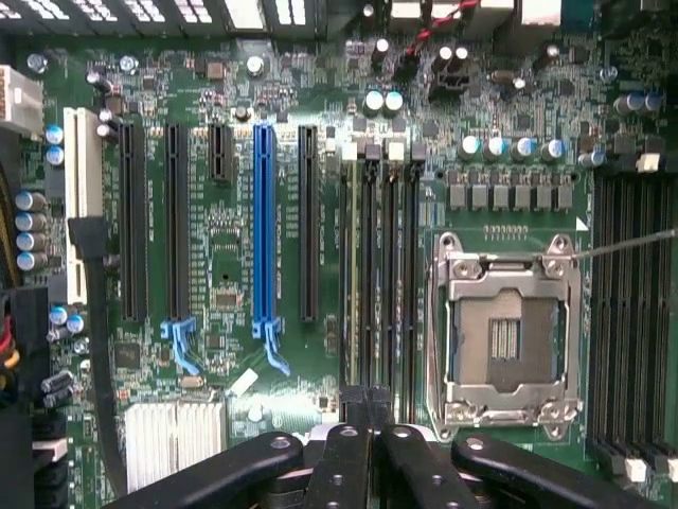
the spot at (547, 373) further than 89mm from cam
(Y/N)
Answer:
Y
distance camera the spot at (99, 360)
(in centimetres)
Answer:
19.1cm
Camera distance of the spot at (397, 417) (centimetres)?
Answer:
20.1cm
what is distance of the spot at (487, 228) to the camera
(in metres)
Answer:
0.203m
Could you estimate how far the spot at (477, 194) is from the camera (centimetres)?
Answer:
19.5cm
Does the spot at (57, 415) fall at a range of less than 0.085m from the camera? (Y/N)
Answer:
N
